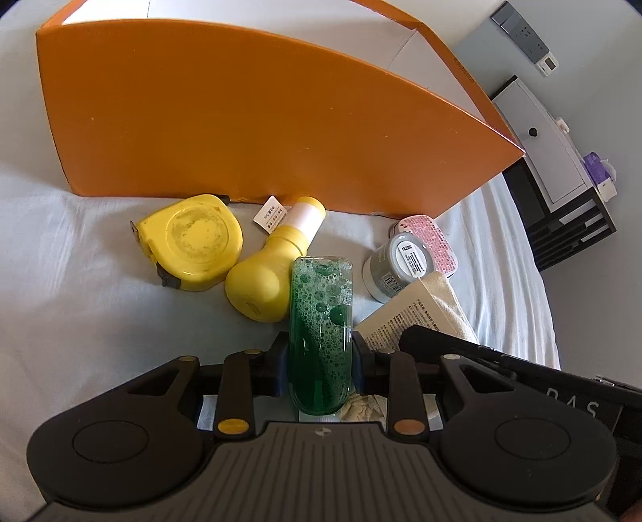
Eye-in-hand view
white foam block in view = No.
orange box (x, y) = [248, 115]
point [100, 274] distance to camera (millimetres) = 129
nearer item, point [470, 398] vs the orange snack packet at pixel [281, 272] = Not in frame.
